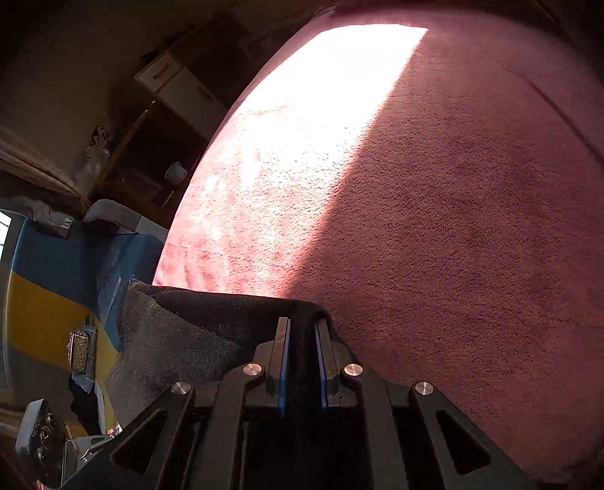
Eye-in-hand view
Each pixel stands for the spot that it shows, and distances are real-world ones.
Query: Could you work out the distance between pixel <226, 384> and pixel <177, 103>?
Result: Approx. 157.5 cm
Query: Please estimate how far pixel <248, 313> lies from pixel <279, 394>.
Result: Approx. 8.4 cm
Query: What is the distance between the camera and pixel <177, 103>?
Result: Approx. 102.8 cm
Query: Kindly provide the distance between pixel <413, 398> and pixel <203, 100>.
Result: Approx. 173.1 cm
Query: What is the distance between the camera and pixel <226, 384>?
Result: Approx. 7.0 cm
